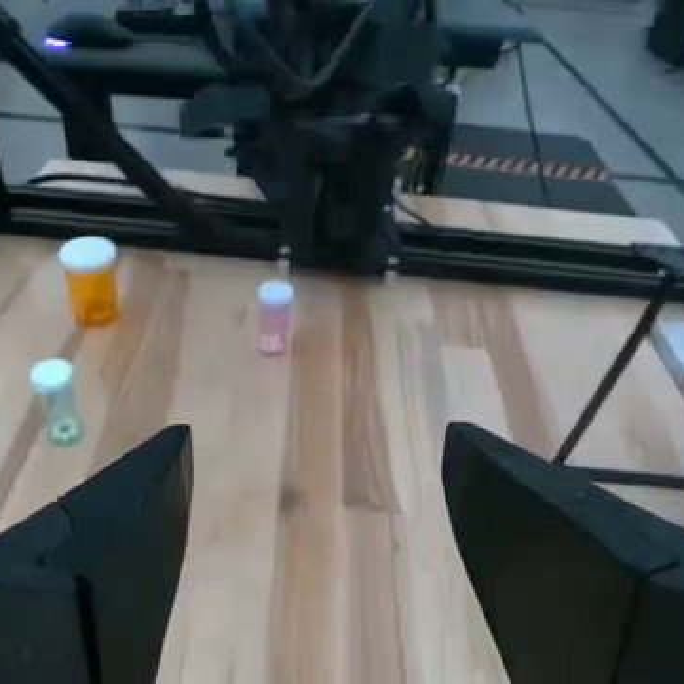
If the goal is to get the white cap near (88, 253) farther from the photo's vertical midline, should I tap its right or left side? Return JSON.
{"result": "right"}
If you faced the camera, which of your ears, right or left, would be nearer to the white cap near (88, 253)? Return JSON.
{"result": "right"}
